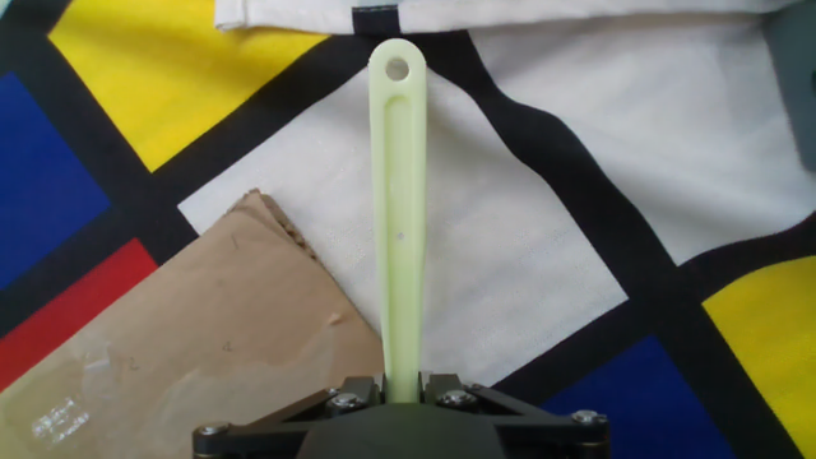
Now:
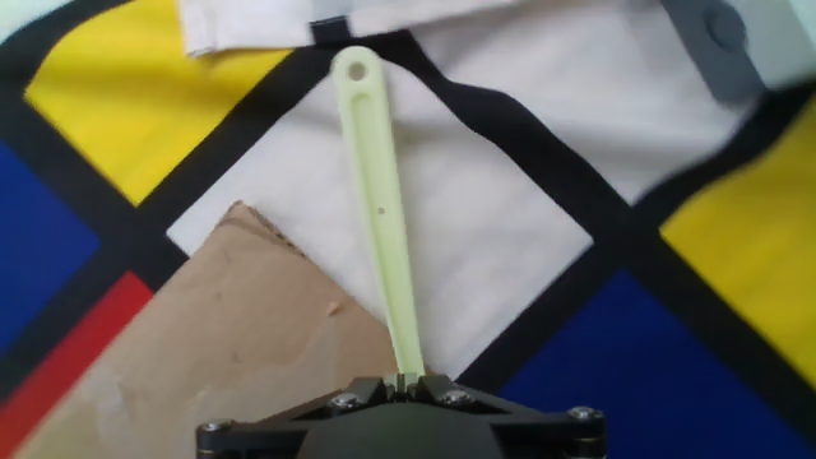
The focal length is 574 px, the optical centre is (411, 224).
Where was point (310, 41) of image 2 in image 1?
[350, 29]
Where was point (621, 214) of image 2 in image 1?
[665, 275]
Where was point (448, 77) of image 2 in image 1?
[499, 89]
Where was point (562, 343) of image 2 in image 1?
[570, 398]
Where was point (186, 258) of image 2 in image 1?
[196, 236]
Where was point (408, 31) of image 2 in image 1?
[467, 32]
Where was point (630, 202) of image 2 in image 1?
[678, 263]
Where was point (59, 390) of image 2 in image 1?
[54, 344]
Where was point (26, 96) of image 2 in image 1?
[49, 39]
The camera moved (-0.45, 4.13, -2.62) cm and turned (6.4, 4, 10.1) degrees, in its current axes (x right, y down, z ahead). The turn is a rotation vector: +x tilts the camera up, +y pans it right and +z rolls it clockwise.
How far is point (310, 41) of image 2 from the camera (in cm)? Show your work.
Match in image 1: (350, 29)
Lens distortion: small
Without the rotation = (350, 29) rotated by (-6.4, -4, -10.1) degrees = (284, 113)
Disparity in y = 113 - 41 = 72 px
Pixels from centre = 113 - 224 = -111 px
Depth = (focal length * move down - pixels from centre * move ahead) / disparity = (574 * 4.13 - (-111) * (-2.62)) / 72 = (2370.62 - 290.82) / 72 = 2079.8 / 72 = 28.9 cm
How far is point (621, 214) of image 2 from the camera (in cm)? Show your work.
Match in image 1: (665, 275)
Lens distortion: small
Without the rotation = (665, 275) rotated by (-6.4, -4, -10.1) degrees = (632, 296)
Disparity in y = 296 - 214 = 82 px
Pixels from centre = 296 - 224 = 72 px
Depth = (focal length * move down - pixels from centre * move ahead) / disparity = (574 * 4.13 - 72 * (-2.62)) / 82 = (2370.62 - (-188.64)) / 82 = 2559.26 / 82 = 31.2 cm
